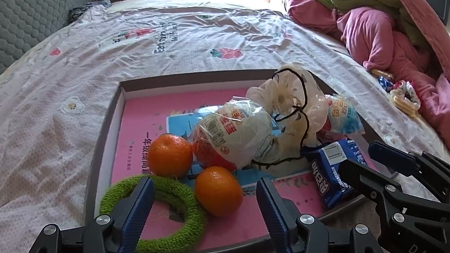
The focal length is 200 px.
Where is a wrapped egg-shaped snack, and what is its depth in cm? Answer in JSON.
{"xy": [236, 133], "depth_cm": 14.1}
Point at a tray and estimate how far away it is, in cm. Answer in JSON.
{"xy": [105, 133], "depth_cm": 18.2}
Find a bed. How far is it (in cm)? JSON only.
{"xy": [51, 101], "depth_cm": 23.9}
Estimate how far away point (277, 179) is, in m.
0.17
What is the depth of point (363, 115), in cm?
26.0
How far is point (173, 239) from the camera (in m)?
0.11
